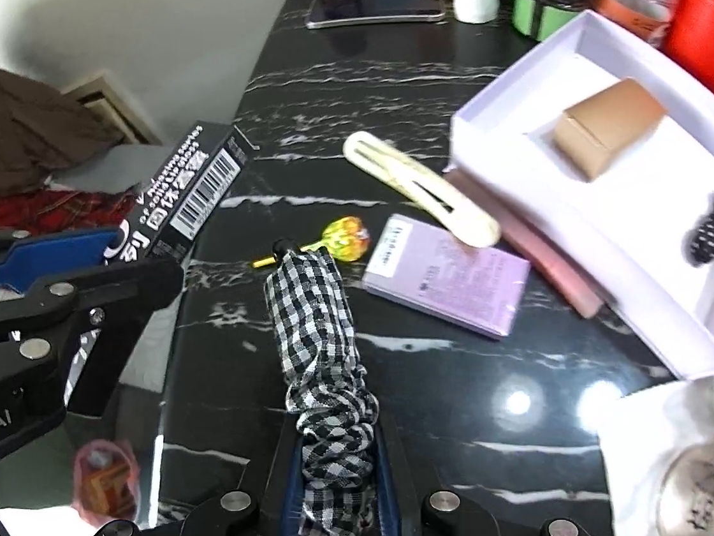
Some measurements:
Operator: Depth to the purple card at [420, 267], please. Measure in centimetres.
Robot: 22.6 cm
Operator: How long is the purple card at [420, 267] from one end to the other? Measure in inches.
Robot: 3.6 in
